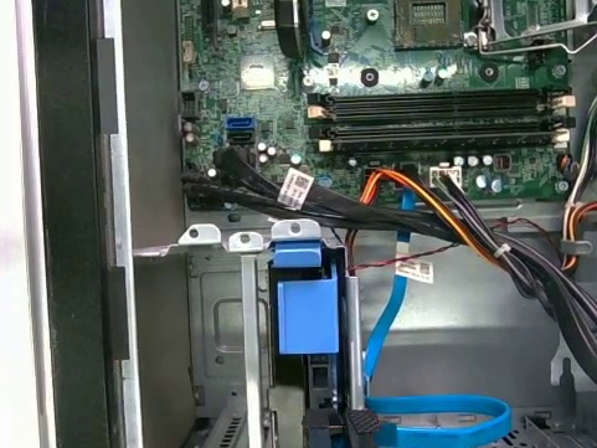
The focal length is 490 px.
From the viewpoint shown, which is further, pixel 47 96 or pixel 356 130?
pixel 356 130

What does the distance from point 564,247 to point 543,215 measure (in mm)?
30

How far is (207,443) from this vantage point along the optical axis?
0.277m

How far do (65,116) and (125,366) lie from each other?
0.085 m

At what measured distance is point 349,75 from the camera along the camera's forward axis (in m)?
0.314

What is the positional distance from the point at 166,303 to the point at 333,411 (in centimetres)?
14.7

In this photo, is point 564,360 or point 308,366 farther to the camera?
point 564,360

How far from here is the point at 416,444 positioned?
0.166 m

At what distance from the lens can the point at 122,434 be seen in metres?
0.165

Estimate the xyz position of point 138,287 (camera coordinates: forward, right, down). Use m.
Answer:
(0.173, -0.056, 0.022)

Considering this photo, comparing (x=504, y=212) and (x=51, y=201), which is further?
(x=504, y=212)

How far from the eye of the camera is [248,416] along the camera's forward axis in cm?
17.7

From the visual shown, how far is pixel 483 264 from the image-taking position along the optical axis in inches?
12.87

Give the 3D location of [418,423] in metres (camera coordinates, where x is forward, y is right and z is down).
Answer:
(0.322, 0.080, 0.133)

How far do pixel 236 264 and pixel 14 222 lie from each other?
0.524 ft

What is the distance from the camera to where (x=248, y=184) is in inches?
10.19

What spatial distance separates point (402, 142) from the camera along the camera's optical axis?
0.294 m

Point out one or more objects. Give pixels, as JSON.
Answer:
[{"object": "blue flat cable", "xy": [446, 438]}]
